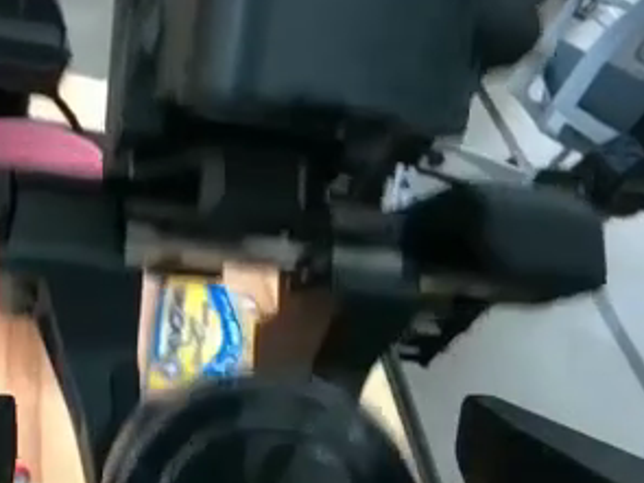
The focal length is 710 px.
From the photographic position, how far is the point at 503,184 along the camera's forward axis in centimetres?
17.6

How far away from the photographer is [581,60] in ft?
7.492

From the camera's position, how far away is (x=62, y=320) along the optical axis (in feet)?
0.445

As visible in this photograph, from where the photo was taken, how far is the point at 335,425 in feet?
0.299

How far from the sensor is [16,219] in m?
0.134

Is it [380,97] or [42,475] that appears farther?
[42,475]

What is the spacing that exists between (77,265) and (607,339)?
2590 millimetres

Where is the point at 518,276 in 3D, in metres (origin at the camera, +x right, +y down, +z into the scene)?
(0.043, 0.008, 0.170)

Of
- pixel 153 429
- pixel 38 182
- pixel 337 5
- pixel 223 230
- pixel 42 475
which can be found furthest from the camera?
pixel 42 475

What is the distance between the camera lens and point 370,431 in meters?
0.092

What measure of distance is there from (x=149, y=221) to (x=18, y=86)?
43.4cm

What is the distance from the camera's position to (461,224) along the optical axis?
6.83 inches

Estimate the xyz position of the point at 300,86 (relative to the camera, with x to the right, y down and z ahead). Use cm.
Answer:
(-0.4, -2.2, 10.6)

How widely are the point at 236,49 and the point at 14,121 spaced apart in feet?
1.682

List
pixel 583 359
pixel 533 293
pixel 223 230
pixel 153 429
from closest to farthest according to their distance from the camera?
pixel 153 429 < pixel 223 230 < pixel 533 293 < pixel 583 359

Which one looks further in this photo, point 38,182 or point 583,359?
point 583,359

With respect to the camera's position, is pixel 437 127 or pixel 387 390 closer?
pixel 437 127

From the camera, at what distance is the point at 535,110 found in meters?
2.395

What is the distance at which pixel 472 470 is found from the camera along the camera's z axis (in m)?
0.106

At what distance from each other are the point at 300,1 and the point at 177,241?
70mm

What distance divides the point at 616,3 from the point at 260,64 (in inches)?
90.80

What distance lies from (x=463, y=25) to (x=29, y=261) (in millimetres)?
86

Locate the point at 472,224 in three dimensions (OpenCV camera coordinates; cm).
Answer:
(3.3, -0.4, 17.0)
